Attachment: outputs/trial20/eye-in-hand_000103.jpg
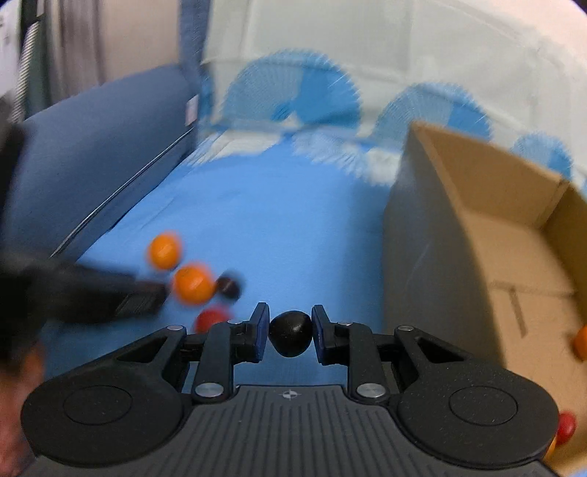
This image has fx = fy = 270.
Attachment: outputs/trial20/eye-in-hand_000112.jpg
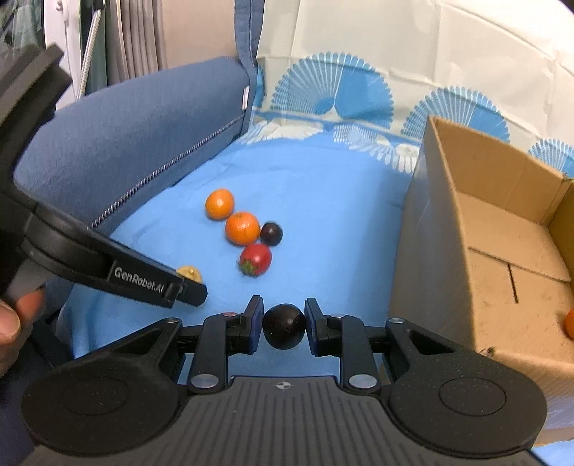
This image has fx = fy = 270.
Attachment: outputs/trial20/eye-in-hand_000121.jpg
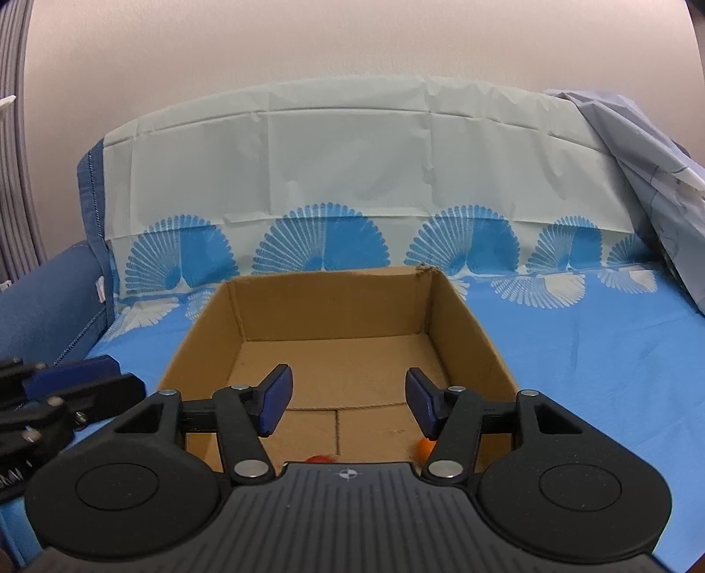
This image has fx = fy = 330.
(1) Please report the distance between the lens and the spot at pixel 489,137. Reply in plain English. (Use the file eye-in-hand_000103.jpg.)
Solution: Along the camera's viewing axis, the spot at pixel 489,137 is 17.0 inches out.
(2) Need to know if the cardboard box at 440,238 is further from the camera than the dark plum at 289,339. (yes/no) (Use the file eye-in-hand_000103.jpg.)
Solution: Yes
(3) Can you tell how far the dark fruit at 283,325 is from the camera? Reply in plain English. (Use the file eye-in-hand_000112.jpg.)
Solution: Seen from the camera, the dark fruit at 283,325 lies at a depth of 5.1 inches.
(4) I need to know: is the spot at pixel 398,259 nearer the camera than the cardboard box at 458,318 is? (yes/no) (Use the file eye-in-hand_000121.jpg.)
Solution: No
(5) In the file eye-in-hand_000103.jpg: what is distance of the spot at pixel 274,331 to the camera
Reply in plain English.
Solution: The estimated depth of the spot at pixel 274,331 from the camera is 5.2 inches.
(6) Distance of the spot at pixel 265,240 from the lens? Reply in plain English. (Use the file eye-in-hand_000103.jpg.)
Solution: The spot at pixel 265,240 is at a depth of 12.0 inches.
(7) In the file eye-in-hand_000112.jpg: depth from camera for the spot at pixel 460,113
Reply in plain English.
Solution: The camera's distance to the spot at pixel 460,113 comes out to 17.3 inches.
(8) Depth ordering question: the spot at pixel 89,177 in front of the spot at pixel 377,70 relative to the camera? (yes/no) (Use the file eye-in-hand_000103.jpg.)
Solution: Yes
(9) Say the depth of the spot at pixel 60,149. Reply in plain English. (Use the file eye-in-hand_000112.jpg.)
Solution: From the lens, the spot at pixel 60,149 is about 8.2 inches away.
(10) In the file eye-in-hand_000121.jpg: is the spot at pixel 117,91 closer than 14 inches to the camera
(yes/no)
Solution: No
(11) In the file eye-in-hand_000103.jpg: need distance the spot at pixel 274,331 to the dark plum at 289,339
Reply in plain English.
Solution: distance from the spot at pixel 274,331 to the dark plum at 289,339 is roughly 0.3 inches
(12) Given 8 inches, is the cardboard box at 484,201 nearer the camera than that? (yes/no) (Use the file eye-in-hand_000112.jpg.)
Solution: No
